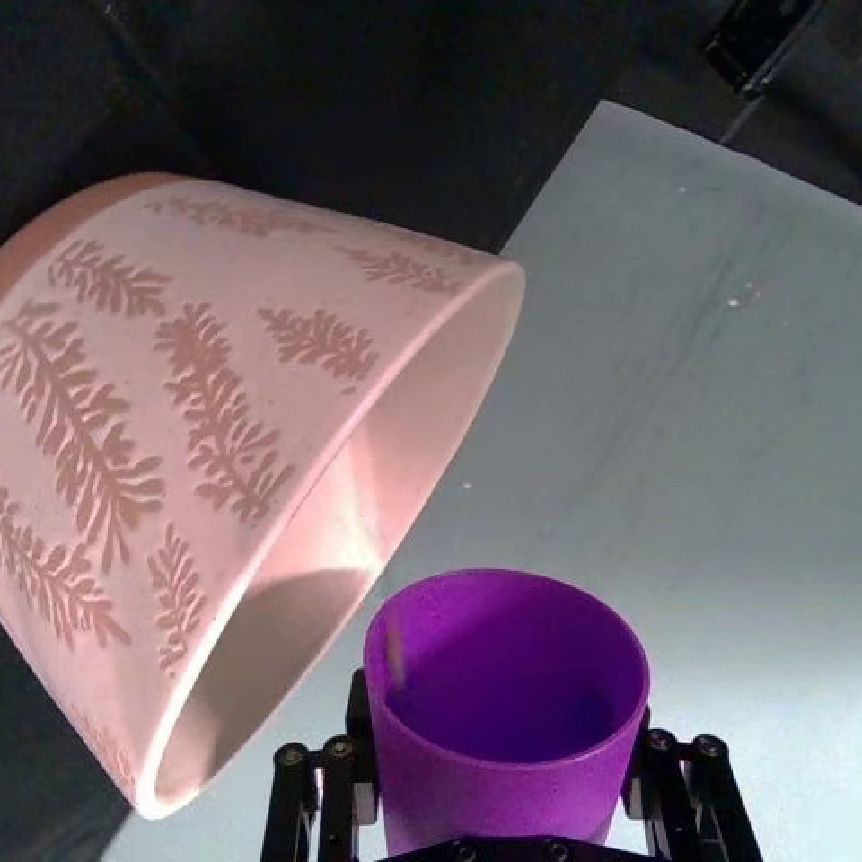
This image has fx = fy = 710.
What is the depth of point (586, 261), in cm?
77.8
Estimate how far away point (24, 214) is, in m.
0.131
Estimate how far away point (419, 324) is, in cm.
11.0
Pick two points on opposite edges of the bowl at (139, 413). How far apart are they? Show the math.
Actual size ≈ 9.9 cm
Edge pixels: (25, 658), (315, 208)
Size in the image = √((315 - 25)² + (658 - 208)²) = 535 px
